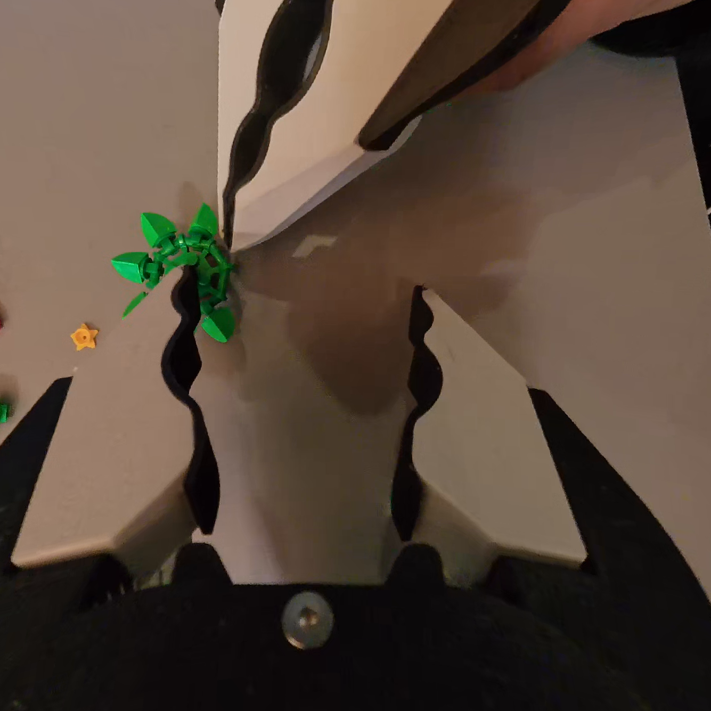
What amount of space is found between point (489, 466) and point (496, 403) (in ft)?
0.06

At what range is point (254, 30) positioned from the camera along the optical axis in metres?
0.10

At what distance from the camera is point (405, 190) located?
0.17 meters

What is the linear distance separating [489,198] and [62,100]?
6.97 inches

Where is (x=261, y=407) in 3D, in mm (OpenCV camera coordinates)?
(-36, 19, 160)

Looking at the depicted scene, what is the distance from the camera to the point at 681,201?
0.562ft

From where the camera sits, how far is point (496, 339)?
0.17m

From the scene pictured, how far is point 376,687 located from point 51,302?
0.563 feet

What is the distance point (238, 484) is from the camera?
159 mm

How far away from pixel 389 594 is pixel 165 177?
16.6 cm

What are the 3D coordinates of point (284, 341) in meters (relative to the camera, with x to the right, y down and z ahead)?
(-0.028, -0.006, 0.161)

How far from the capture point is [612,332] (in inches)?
6.64

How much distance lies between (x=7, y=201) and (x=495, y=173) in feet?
0.64

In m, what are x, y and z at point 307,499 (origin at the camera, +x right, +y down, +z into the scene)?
(-0.019, 0.053, 0.160)

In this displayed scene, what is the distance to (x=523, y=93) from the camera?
0.17 meters

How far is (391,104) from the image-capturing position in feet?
0.30

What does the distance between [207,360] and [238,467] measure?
4.2 cm

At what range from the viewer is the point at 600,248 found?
0.17 m
